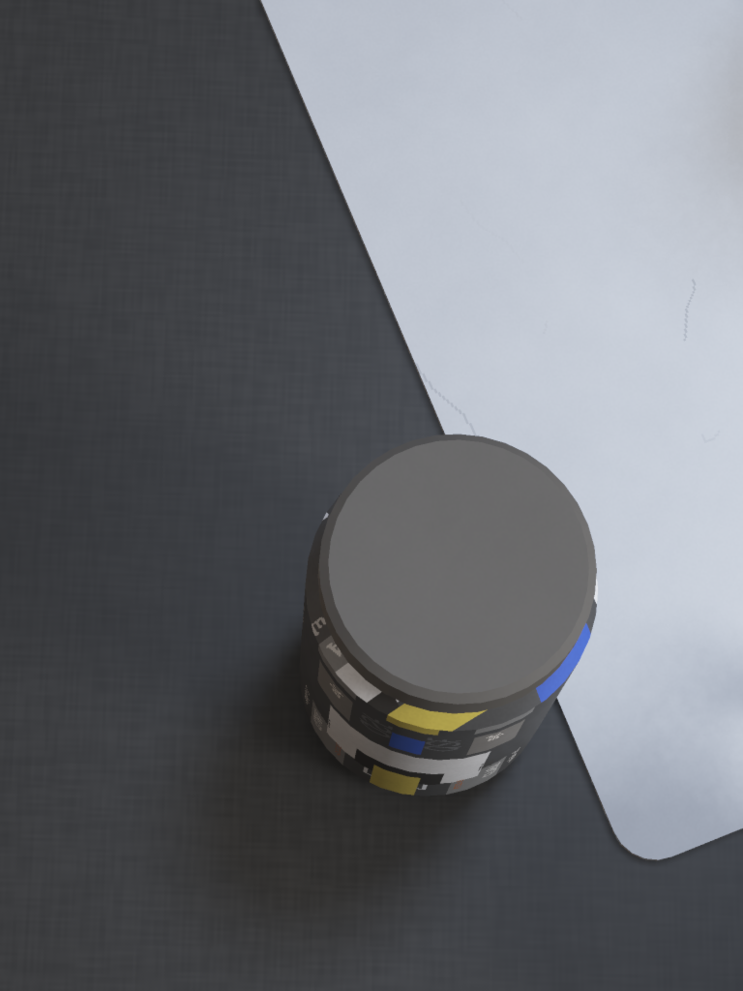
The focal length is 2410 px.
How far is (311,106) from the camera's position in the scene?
0.690 metres

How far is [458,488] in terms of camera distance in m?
0.534

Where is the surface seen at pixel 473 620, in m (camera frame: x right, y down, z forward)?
(0.022, 0.027, 0.526)

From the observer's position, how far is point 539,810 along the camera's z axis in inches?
25.19

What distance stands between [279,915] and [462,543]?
147mm

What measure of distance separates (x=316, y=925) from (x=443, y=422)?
0.464 ft

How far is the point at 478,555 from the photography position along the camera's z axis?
530mm

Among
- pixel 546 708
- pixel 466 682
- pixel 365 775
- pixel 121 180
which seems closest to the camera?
pixel 466 682

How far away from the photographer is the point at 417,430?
66.7 cm

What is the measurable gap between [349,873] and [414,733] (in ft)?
0.320

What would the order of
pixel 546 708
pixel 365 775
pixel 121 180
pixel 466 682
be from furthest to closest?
1. pixel 121 180
2. pixel 365 775
3. pixel 546 708
4. pixel 466 682

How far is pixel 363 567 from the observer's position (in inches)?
20.80

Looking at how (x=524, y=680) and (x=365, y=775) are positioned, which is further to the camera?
(x=365, y=775)

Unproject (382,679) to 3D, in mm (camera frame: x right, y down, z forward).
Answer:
(2, 40, 524)

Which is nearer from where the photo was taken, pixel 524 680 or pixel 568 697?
pixel 524 680

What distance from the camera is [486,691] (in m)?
0.522

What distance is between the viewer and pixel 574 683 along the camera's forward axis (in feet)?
2.124

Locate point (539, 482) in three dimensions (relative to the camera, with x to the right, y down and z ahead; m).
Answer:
(0.037, -0.003, 0.535)

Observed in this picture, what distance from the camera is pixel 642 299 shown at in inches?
26.71

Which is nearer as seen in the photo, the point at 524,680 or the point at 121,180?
the point at 524,680

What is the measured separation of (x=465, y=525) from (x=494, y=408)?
0.140 meters

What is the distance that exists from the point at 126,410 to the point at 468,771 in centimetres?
14.5
